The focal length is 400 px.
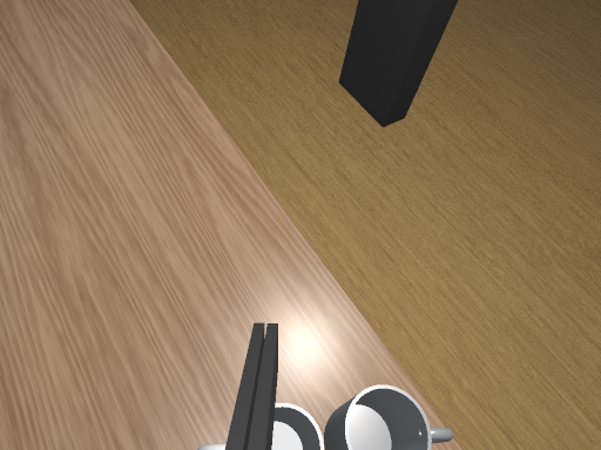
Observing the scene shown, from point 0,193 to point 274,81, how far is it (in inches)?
50.91

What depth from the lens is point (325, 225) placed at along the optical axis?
1296 mm

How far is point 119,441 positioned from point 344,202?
1065 mm

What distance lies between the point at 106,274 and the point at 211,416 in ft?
0.68

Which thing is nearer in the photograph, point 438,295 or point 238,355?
point 238,355

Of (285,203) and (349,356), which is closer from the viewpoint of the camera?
(349,356)

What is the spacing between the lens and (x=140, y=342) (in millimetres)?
437

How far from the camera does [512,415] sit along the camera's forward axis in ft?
3.44

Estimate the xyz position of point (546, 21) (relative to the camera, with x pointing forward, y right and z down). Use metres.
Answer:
(2.193, 1.364, -1.130)

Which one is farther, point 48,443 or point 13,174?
point 13,174

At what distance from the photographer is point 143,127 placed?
0.60 metres

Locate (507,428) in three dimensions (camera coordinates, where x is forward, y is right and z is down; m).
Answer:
(1.029, 0.539, 0.530)

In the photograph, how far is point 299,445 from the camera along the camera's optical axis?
39.9 centimetres

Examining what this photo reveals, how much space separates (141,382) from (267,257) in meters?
0.20

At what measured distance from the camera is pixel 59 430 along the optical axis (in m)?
0.39

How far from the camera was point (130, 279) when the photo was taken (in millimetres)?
474

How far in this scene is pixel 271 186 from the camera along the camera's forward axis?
1.35 metres

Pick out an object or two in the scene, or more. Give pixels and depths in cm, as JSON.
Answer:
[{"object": "mug", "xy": [382, 423], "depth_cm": 41.9}]
